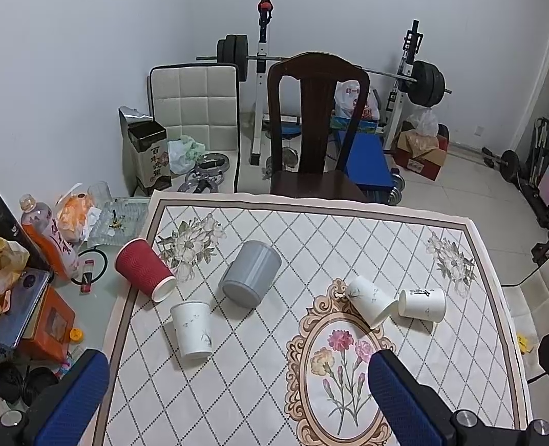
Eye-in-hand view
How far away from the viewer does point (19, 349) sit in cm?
40cm

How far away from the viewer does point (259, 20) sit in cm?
168cm

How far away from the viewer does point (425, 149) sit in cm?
203cm

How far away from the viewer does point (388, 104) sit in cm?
217cm

